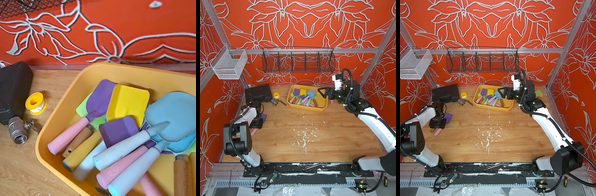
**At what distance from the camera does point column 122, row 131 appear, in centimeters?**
45.8 cm

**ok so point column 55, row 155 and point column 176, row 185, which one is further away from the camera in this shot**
Point column 55, row 155

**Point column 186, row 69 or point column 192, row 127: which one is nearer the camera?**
Point column 192, row 127

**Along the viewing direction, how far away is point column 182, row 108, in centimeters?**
44.0 cm

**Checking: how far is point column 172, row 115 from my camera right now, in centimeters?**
43.5 cm

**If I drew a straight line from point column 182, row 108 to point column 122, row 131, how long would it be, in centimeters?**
10.5 cm

